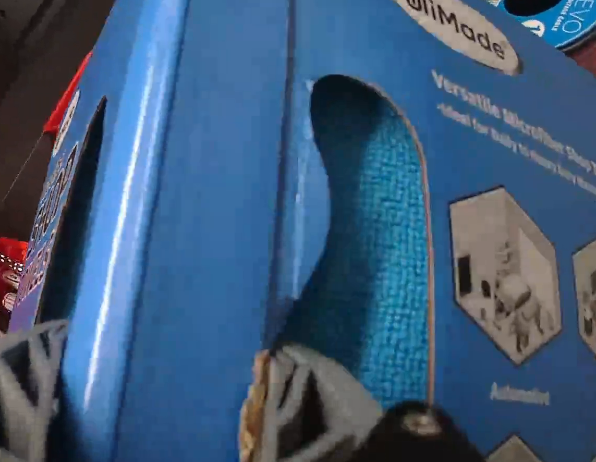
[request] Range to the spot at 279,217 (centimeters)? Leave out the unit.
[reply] 10.7
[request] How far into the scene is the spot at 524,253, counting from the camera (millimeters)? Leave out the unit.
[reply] 153
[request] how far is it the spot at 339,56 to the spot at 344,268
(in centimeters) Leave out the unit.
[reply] 5.2
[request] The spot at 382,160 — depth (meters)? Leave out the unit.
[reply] 0.130
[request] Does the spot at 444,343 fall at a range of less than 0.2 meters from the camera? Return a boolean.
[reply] True
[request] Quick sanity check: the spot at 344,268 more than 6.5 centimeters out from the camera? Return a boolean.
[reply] True
